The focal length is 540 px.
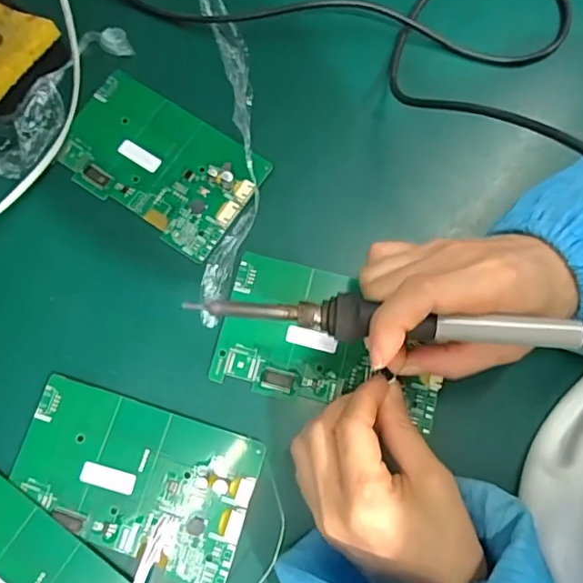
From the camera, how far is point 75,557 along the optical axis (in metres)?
0.285

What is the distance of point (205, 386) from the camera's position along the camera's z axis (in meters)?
0.315

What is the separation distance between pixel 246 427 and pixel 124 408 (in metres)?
0.072

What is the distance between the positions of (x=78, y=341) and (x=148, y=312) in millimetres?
45

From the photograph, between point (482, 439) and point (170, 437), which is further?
point (482, 439)

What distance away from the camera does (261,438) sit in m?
0.307

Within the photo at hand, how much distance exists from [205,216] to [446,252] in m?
0.156

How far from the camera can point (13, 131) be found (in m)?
0.353

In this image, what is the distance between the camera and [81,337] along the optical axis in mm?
320

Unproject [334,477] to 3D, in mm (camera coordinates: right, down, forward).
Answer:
(20, 88, 256)

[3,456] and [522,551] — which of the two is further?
[3,456]

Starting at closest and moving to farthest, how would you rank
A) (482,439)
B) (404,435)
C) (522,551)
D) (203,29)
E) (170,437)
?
(522,551)
(404,435)
(170,437)
(482,439)
(203,29)

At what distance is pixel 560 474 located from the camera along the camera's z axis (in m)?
0.288

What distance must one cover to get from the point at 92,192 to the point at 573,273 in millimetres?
285

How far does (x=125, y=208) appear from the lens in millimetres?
345

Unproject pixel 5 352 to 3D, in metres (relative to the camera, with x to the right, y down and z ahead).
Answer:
(-0.172, 0.037, 0.317)

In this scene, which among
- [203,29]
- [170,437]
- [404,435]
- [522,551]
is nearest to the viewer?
[522,551]

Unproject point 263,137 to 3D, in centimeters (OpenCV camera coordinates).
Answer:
(-1.9, -10.4, 36.3)

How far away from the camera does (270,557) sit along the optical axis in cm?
29.2

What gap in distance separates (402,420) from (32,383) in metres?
0.211

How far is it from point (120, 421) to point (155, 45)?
26.2 cm

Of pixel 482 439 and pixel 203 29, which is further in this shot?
pixel 203 29

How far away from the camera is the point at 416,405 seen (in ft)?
1.040
